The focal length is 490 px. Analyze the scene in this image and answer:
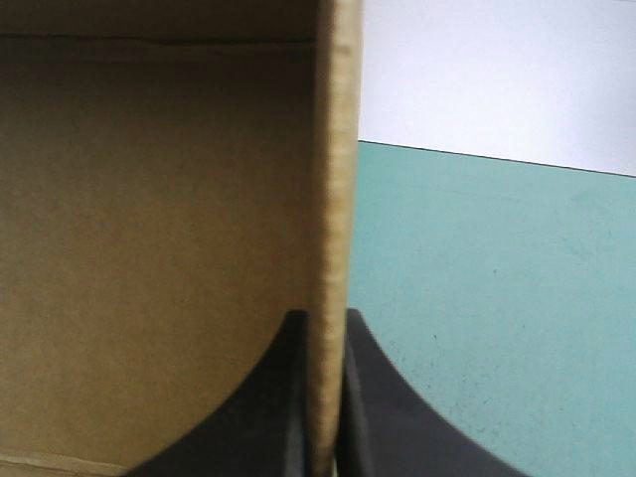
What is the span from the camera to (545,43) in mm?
558

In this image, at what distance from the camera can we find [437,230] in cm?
49.0

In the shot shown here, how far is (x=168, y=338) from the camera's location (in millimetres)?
185

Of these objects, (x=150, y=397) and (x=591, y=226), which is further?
(x=591, y=226)

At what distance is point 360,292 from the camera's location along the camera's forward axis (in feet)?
1.495

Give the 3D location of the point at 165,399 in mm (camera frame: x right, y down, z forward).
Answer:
(-57, 70, 188)

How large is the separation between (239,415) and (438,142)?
51.9 centimetres

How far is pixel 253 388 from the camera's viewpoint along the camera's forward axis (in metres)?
0.083

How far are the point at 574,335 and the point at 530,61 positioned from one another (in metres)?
0.317

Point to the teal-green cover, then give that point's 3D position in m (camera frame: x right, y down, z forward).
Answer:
(497,299), at (0.162, 0.076, 0.443)

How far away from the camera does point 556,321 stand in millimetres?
428

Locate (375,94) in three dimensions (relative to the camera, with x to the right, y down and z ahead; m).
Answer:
(0.070, -0.146, 0.594)

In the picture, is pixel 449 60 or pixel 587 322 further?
pixel 449 60

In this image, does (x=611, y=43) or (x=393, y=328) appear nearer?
(x=393, y=328)

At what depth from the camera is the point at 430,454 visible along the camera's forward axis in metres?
0.064

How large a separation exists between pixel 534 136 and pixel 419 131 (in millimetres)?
125

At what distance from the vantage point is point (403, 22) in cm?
57.0

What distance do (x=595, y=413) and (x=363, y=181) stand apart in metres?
0.293
